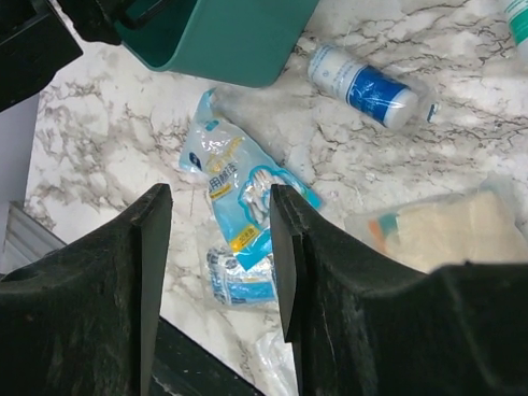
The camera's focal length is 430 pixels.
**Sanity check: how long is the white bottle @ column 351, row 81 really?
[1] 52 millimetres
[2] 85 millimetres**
2

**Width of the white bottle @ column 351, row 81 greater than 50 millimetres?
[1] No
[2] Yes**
1

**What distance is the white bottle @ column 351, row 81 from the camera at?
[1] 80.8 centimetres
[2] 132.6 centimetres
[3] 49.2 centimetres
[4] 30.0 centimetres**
4

